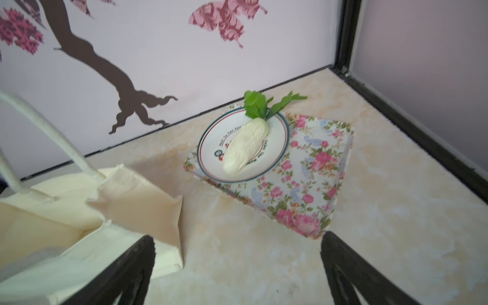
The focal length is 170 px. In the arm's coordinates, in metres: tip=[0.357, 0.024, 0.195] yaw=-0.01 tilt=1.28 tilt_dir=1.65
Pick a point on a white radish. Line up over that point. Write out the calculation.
White radish: at (244, 146)
Spot straight below the gripper: (281, 295)
Offset right in the picture ≈ -0.025 m
Offset up in the picture ≈ 0.193 m
Picture right, in the arm's axes = (cos(yaw), sin(yaw)) = (cos(-0.01), sin(-0.01)) = (1.000, -0.010)
Picture up, in the arm's axes = (-sin(yaw), cos(yaw)) = (0.010, 1.000)
Move = offset right · picture right + offset up · picture up = -0.025 · (1.000, -0.010) + 0.193 · (0.010, 1.000) = (-0.023, 0.193) m
Target = tip + move = (0.357, 0.024) + (-0.023, 0.193) = (0.334, 0.217) m
Length of the move = √((-0.023)² + 0.193²) = 0.194 m
Lined up before moving (within 0.02 m)? 0.194 ≥ 0.02, so no
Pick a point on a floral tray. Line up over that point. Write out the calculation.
Floral tray: at (295, 193)
Spot straight below the gripper: (281, 295)
Offset right in the picture ≈ 0.047 m
Offset up in the picture ≈ 0.121 m
Picture right, in the arm's axes = (cos(yaw), sin(yaw)) = (cos(-0.01), sin(-0.01)) = (1.000, -0.010)
Picture up, in the arm's axes = (-sin(yaw), cos(yaw)) = (0.010, 1.000)
Move = offset right · picture right + offset up · picture up = 0.047 · (1.000, -0.010) + 0.121 · (0.010, 1.000) = (0.048, 0.121) m
Target = tip + move = (0.357, 0.024) + (0.048, 0.121) = (0.405, 0.145) m
Length of the move = √(0.048² + 0.121²) = 0.130 m
Lined up before moving (within 0.02 m)? 0.130 ≥ 0.02, so no
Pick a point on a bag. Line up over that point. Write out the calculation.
Bag: at (48, 217)
Spot straight below the gripper: (281, 295)
Offset right in the picture ≈ -0.361 m
Offset up in the picture ≈ 0.093 m
Picture right, in the arm's axes = (cos(yaw), sin(yaw)) = (cos(-0.01), sin(-0.01)) = (1.000, -0.010)
Picture up, in the arm's axes = (-sin(yaw), cos(yaw)) = (0.010, 1.000)
Move = offset right · picture right + offset up · picture up = -0.361 · (1.000, -0.010) + 0.093 · (0.010, 1.000) = (-0.360, 0.097) m
Target = tip + move = (0.357, 0.024) + (-0.360, 0.097) = (-0.003, 0.121) m
Length of the move = √((-0.360)² + 0.097²) = 0.373 m
Lined up before moving (within 0.02 m)? 0.373 ≥ 0.02, so no
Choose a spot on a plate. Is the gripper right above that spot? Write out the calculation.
Plate: at (217, 137)
Spot straight below the gripper: (281, 295)
Offset right in the picture ≈ -0.098 m
Offset up in the picture ≈ 0.273 m
Picture right, in the arm's axes = (cos(yaw), sin(yaw)) = (cos(-0.01), sin(-0.01)) = (1.000, -0.010)
Picture up, in the arm's axes = (-sin(yaw), cos(yaw)) = (0.010, 1.000)
Move = offset right · picture right + offset up · picture up = -0.098 · (1.000, -0.010) + 0.273 · (0.010, 1.000) = (-0.095, 0.274) m
Target = tip + move = (0.357, 0.024) + (-0.095, 0.274) = (0.262, 0.298) m
Length of the move = √((-0.095)² + 0.274²) = 0.290 m
Lined up (within 0.02 m)? 0.290 ≥ 0.02, so no
